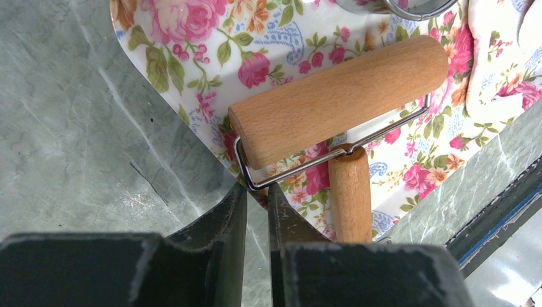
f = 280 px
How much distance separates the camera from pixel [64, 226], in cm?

12.3 cm

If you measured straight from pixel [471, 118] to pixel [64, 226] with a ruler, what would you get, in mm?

268 mm

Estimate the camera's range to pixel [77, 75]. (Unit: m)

0.101 m

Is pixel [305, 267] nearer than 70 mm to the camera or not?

yep

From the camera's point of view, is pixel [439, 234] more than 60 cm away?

nope

